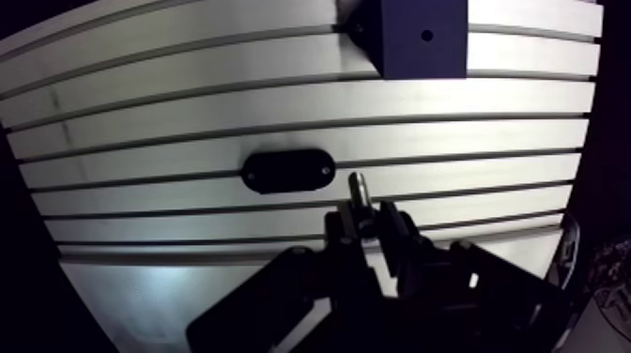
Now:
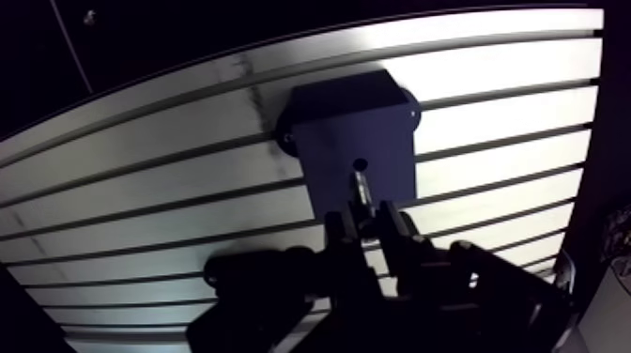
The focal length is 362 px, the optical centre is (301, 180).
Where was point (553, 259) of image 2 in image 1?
[560, 215]
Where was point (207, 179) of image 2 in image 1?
[275, 62]
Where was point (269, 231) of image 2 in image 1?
[320, 127]
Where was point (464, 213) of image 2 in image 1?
[491, 138]
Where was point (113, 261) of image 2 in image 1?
[146, 153]
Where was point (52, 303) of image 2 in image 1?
[56, 212]
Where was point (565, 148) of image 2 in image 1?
[576, 95]
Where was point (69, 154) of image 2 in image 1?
[142, 25]
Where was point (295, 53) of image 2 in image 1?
out of view
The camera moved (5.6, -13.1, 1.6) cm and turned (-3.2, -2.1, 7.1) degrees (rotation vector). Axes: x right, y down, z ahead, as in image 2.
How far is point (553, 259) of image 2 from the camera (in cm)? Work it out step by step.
Same point in image 1: (560, 215)
Lens distortion: too large to triangulate
Depth ≈ 40.0 cm
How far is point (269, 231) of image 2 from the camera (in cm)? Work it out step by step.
Same point in image 1: (320, 127)
Lens distortion: small
Corrected for the turn = (320, 127) rotated by (3.2, 2.1, -7.1) degrees = (326, 103)
Disparity in y = 103 - 231 = -128 px
Pixels from centre = 103 - 180 = -77 px
Depth = (focal length · move down - pixels from centre · move ahead) / disparity = (362 · (-13.1) - (-77) · 1.6) / (-128) = (-4742.2 - (-123.2)) / (-128) = -4619 / (-128) = 36.1 cm
